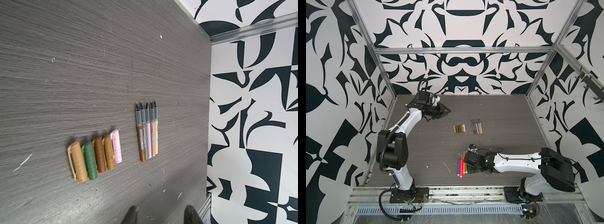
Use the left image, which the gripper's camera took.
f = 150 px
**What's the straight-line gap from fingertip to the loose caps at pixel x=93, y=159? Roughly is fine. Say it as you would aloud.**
One hundred eighty-two millimetres

